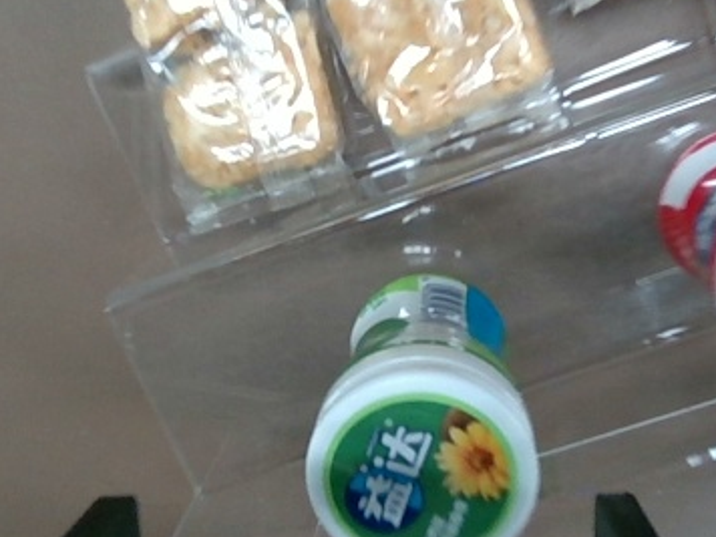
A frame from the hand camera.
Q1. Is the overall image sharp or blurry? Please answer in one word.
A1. Blurry

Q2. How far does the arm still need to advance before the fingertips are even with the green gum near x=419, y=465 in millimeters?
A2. Approx. 25 millimetres.

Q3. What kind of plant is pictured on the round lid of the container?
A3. A yellow flower

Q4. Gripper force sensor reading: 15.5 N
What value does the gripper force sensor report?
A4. The gripper force sensor reports 15.5 N.

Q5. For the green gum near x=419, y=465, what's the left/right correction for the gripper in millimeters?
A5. Right 9 millimetres.

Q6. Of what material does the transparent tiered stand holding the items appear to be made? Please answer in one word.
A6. Plastic

